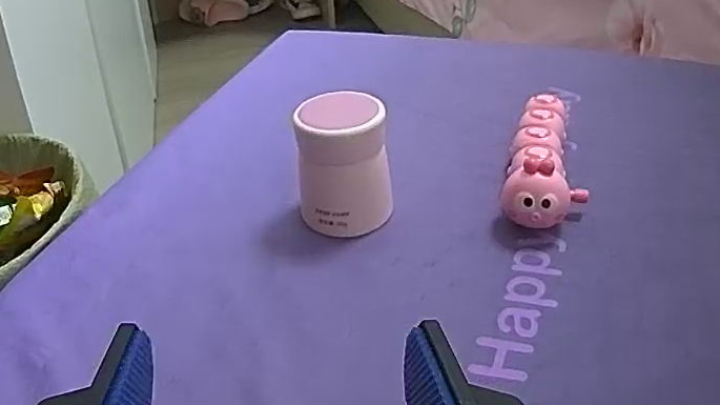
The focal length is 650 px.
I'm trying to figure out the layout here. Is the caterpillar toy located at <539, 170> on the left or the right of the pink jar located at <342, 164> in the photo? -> right
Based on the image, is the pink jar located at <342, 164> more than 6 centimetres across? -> no
